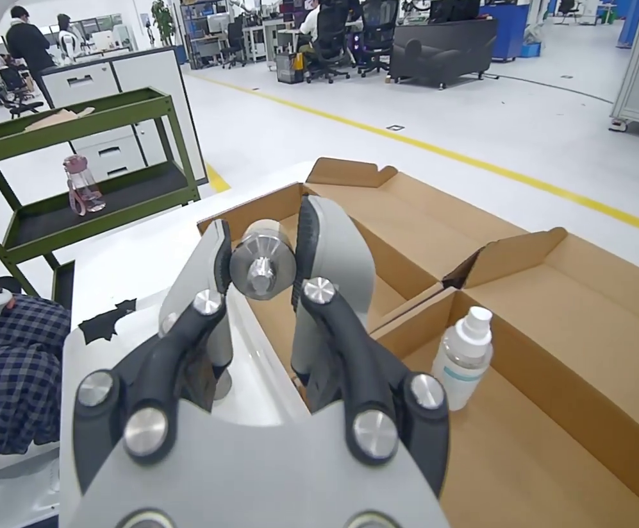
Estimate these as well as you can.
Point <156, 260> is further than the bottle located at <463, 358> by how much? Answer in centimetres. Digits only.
26.2

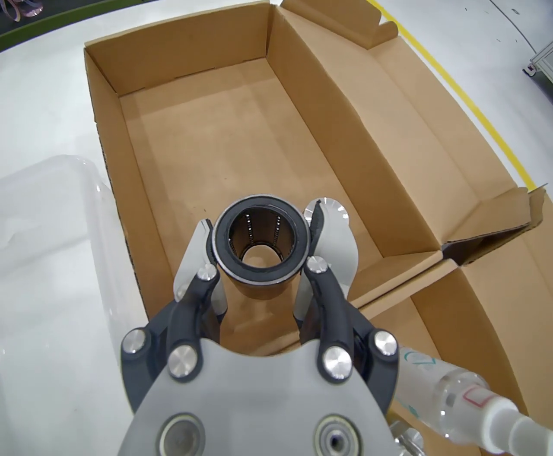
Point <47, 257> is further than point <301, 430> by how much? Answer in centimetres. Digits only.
15.0

